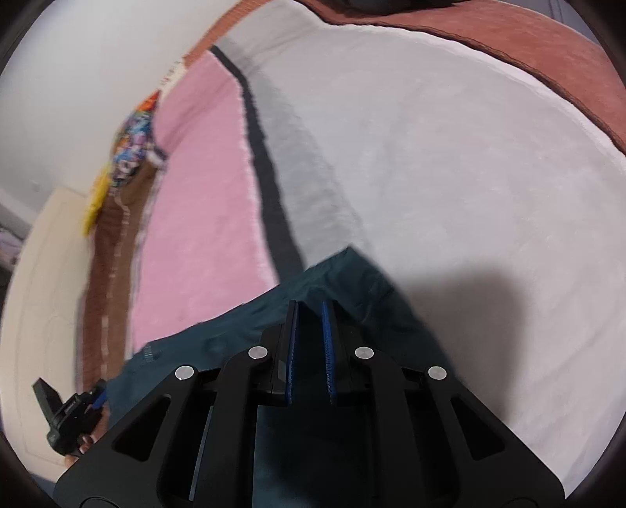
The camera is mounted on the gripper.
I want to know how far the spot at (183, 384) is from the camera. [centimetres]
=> 5.7 cm
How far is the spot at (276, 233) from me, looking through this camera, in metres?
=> 0.204 m
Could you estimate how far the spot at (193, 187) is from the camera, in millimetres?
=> 369 mm
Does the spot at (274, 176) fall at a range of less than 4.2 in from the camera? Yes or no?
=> no
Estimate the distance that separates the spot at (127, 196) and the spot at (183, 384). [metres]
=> 1.024 m
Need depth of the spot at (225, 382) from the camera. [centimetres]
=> 6.0 cm
